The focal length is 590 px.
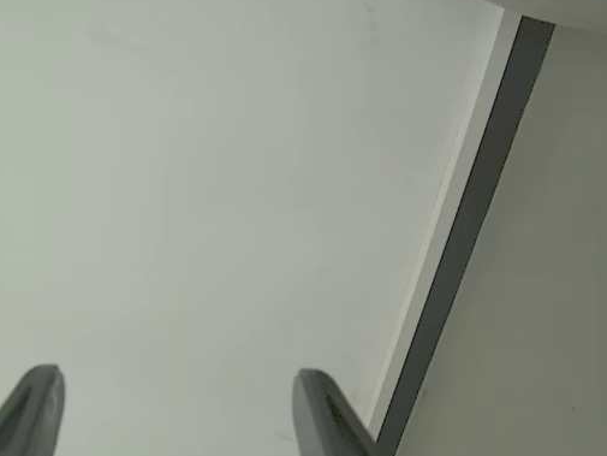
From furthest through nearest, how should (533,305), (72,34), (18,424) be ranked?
(533,305) > (72,34) > (18,424)

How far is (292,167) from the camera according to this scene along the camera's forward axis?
727mm

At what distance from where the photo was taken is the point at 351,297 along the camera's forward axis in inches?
32.24

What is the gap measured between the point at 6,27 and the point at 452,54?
47.5cm

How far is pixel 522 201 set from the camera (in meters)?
0.768

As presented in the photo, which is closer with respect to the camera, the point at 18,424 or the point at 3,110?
the point at 18,424

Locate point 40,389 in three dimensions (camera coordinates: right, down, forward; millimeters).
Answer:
(-44, 26, 91)

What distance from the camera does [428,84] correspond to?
2.427ft

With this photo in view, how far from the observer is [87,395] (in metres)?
0.757

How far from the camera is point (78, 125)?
63.6cm

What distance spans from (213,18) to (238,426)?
0.545 metres

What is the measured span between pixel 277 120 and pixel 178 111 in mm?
111

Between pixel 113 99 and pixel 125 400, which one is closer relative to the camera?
pixel 113 99

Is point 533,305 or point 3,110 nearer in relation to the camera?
point 3,110

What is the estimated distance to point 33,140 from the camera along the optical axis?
24.65 inches

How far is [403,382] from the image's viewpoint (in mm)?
891

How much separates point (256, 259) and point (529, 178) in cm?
32.7

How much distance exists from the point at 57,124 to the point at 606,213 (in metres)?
0.567

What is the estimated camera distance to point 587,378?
25.29 inches

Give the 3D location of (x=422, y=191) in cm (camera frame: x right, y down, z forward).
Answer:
(14.1, -4.1, 78.8)

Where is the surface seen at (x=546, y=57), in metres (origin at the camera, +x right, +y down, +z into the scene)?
(0.263, -0.183, 0.761)

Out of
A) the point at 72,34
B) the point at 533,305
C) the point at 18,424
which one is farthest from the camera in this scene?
the point at 533,305

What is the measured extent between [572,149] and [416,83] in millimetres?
179
